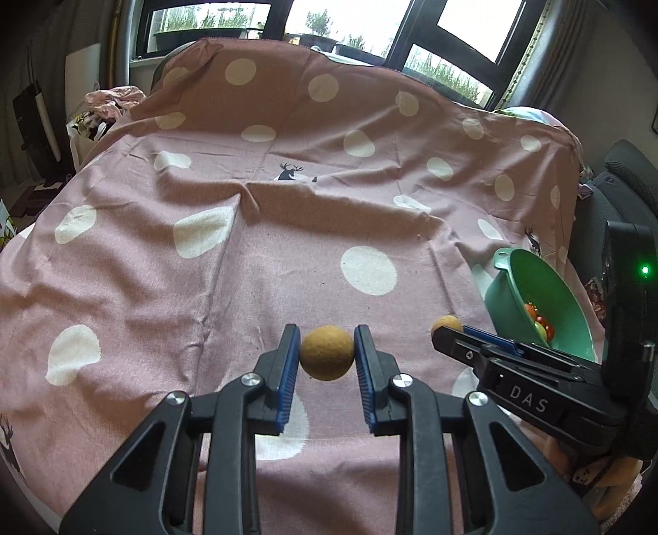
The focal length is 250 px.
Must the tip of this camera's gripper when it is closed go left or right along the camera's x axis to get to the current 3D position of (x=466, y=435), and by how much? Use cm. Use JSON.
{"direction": "right", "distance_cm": 4.1}

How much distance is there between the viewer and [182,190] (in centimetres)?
25.3

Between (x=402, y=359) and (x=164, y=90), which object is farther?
(x=164, y=90)

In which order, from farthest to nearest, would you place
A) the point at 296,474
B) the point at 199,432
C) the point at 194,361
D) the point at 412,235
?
the point at 412,235 → the point at 194,361 → the point at 296,474 → the point at 199,432

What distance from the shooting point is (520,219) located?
0.50 metres

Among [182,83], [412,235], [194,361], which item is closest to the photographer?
[194,361]

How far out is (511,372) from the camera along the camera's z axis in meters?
0.08

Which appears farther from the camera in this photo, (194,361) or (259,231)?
(259,231)

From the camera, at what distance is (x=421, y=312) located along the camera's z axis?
0.838ft

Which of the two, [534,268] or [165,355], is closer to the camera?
[165,355]

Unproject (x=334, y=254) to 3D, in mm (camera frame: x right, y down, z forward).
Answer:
(5, -17, 280)

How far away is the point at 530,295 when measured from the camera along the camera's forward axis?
30.6cm

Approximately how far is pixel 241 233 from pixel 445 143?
0.53 meters

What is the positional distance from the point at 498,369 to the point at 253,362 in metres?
0.17

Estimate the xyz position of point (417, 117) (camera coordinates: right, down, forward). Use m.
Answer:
(0.208, -0.359, 0.495)

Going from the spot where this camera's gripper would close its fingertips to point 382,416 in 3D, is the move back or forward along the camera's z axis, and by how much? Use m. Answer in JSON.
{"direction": "back", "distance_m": 0.064}

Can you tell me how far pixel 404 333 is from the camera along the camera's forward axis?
23.4 cm

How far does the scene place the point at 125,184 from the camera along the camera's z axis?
248 mm

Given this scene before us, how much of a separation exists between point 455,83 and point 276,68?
117.7 centimetres

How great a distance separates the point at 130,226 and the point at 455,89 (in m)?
1.57

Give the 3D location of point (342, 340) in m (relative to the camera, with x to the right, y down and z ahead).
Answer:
(0.006, 0.031, 0.109)

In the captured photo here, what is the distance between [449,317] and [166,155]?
1.377ft

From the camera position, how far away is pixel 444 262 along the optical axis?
289mm

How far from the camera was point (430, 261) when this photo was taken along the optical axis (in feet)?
0.99

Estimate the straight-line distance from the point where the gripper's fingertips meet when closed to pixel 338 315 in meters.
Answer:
0.10

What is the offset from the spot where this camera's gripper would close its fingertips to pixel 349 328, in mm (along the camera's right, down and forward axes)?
(18, 18, 93)

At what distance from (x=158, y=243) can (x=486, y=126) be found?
0.76 m
